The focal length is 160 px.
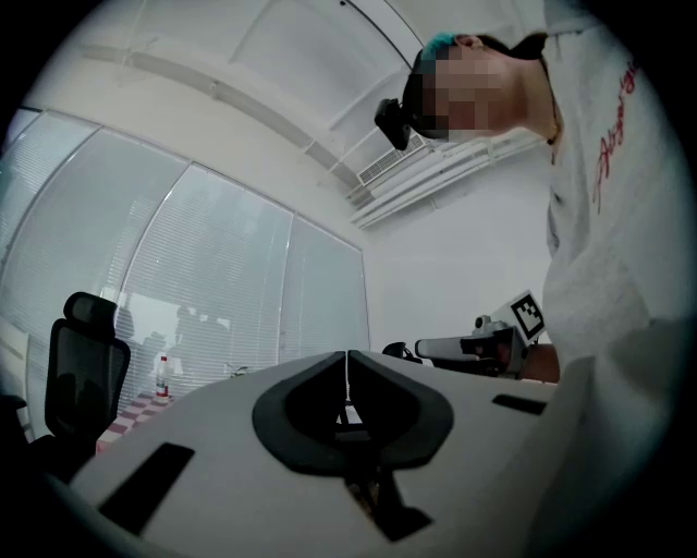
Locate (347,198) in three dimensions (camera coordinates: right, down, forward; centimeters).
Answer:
(-0.3, -127.1, 252.6)

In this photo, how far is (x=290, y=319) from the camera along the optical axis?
4.175ft

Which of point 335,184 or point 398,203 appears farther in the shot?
point 335,184

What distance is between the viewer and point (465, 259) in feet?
5.380

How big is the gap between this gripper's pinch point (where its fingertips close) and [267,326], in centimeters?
121.6

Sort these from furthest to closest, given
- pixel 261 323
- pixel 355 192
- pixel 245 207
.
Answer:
pixel 355 192 > pixel 245 207 > pixel 261 323

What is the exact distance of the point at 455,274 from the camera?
166.8cm

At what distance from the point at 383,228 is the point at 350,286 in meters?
1.185

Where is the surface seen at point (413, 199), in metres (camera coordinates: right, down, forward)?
(0.875, -1.036, 2.010)

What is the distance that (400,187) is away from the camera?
1.924 m

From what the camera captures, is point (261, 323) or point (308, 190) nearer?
point (261, 323)

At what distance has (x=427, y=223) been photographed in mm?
2072

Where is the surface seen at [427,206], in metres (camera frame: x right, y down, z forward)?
(1.151, -1.024, 2.148)

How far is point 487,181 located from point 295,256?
2.634 m

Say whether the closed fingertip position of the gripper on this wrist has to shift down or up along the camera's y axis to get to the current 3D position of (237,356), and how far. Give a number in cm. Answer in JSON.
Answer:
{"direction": "down", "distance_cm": 47.2}

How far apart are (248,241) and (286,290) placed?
508 mm

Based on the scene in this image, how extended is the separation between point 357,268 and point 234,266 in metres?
1.462

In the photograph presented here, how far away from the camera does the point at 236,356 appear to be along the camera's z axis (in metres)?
0.892

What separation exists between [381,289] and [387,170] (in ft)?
5.048

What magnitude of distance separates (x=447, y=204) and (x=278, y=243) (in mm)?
2180

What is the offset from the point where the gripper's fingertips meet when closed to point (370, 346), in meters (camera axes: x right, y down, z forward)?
(0.267, 0.786, 1.786)

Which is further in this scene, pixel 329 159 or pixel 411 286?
pixel 329 159

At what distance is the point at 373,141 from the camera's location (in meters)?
1.863

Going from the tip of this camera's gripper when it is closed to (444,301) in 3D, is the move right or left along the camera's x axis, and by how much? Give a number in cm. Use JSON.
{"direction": "right", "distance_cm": 106.1}

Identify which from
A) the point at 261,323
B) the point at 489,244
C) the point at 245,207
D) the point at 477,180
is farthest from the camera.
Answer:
the point at 477,180

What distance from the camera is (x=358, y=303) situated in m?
1.975

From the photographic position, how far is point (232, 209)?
44.48 inches
